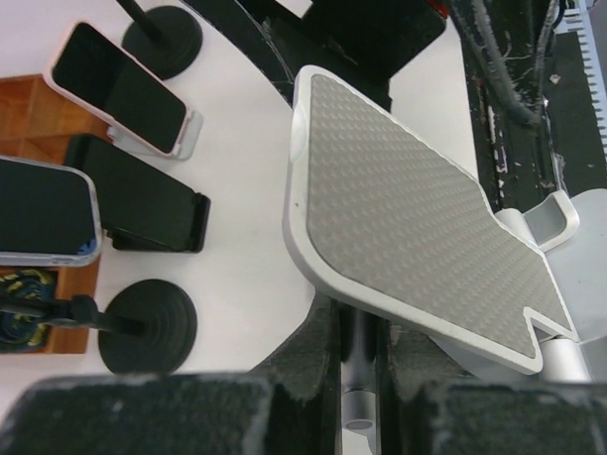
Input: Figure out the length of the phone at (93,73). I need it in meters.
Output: 0.147m
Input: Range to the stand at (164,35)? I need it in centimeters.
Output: 57.1cm
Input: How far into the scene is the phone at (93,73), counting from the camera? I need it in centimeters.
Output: 41.3cm
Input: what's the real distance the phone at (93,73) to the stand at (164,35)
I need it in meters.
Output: 0.195m
